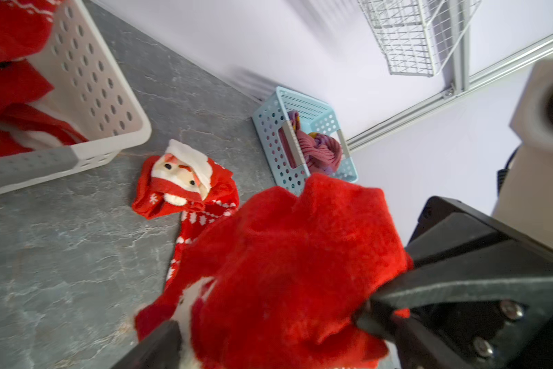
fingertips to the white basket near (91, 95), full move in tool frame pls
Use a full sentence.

In the gripper frame, the offset from the fingertips to the white basket near (91, 95) is 183 mm to the left, 73 mm up and 178 mm forward.

